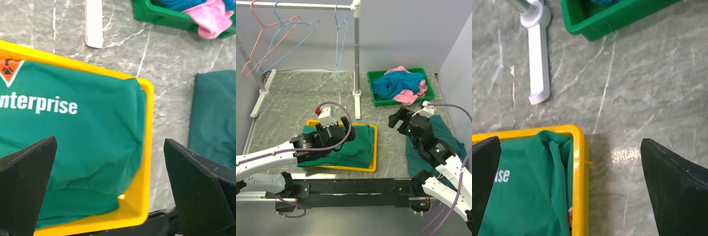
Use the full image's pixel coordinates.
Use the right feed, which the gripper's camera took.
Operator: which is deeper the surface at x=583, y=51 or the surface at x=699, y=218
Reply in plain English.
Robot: Depth comparison of the surface at x=583, y=51 and the surface at x=699, y=218: the farther is the surface at x=583, y=51.
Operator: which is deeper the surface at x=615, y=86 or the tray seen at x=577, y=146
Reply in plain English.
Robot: Depth comparison of the surface at x=615, y=86 and the tray seen at x=577, y=146: the farther is the surface at x=615, y=86.
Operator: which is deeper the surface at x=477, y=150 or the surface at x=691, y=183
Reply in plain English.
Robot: Depth comparison of the surface at x=477, y=150 and the surface at x=691, y=183: the farther is the surface at x=477, y=150.
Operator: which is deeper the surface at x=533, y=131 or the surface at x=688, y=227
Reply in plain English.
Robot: Depth comparison of the surface at x=533, y=131 and the surface at x=688, y=227: the farther is the surface at x=533, y=131.
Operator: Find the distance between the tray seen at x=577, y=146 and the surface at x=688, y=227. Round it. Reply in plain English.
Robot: The surface at x=688, y=227 lies at a distance from the tray seen at x=577, y=146 of about 10 inches.
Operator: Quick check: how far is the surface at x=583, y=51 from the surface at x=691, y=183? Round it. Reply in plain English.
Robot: The straight-line distance between the surface at x=583, y=51 and the surface at x=691, y=183 is 15 inches.
